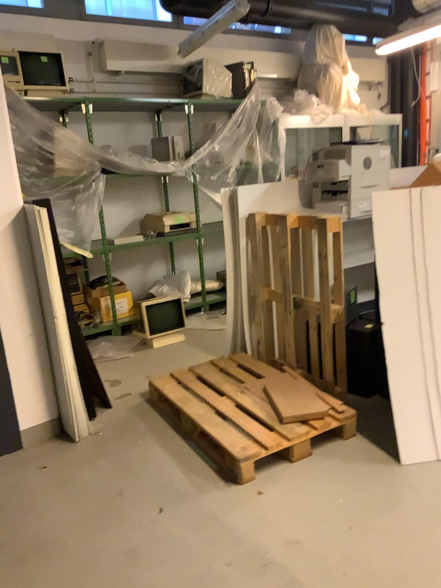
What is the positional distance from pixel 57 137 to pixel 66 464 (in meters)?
2.64

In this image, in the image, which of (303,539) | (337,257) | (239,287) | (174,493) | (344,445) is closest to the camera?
(303,539)

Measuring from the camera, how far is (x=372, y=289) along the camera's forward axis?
386 cm

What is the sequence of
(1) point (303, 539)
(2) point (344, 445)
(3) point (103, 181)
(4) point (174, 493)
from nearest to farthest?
1. (1) point (303, 539)
2. (4) point (174, 493)
3. (2) point (344, 445)
4. (3) point (103, 181)

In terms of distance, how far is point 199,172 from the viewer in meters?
4.71

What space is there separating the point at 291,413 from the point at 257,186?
1.75 meters

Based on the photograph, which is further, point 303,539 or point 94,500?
point 94,500

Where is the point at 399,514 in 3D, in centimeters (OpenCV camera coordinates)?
(79, 100, 214)

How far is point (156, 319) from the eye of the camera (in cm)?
448

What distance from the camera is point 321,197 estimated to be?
141 inches

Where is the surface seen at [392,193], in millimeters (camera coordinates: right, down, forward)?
(890, -486, 2506)

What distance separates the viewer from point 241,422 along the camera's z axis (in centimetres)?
271

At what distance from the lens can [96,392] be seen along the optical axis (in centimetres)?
335

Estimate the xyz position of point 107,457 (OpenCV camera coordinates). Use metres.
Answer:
(-0.63, 0.95, 2.74)

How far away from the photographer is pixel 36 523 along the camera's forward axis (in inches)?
88.7

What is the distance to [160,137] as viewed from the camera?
16.2 ft

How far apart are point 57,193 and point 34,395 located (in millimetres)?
1987

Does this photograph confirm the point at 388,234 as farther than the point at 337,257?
No

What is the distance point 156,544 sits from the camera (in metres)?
2.06

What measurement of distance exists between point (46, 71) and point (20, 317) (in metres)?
2.56

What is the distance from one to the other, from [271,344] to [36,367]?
5.37 ft

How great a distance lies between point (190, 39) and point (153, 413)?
3.54 metres

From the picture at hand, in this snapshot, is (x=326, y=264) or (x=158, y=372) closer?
(x=326, y=264)
